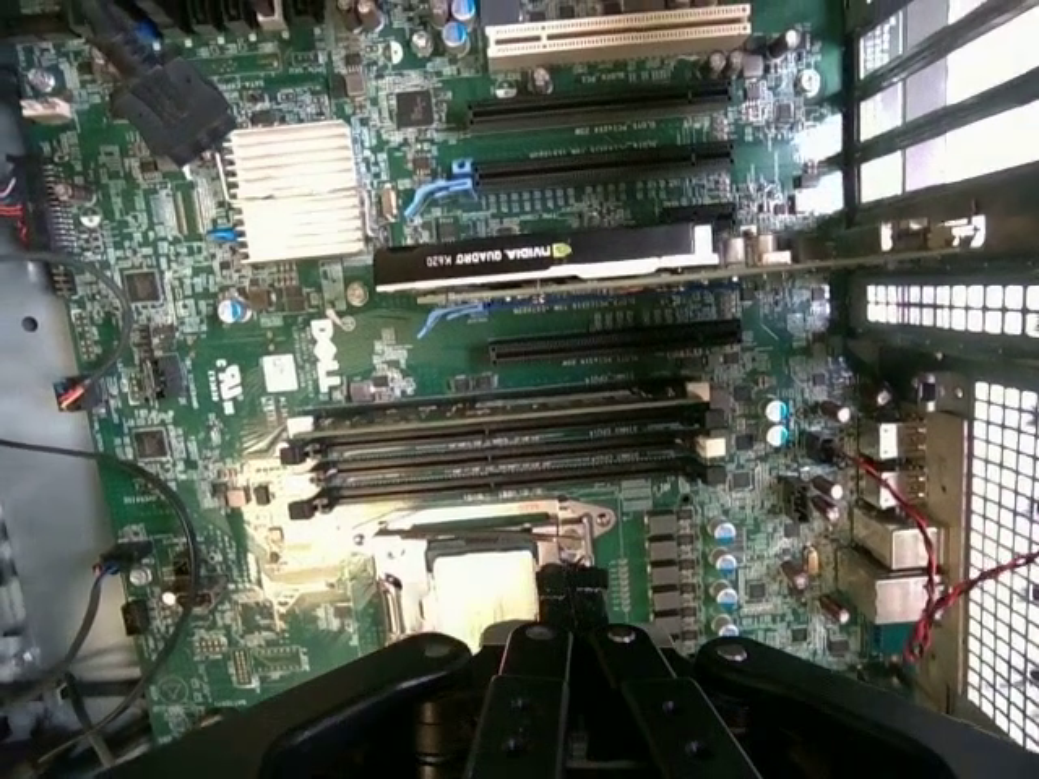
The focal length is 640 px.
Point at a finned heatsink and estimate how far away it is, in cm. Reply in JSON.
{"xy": [289, 171], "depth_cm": 21.5}
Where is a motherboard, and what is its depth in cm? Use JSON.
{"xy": [395, 422], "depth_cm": 22.3}
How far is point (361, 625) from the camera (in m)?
0.255
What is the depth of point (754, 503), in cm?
24.6
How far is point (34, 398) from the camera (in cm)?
25.3
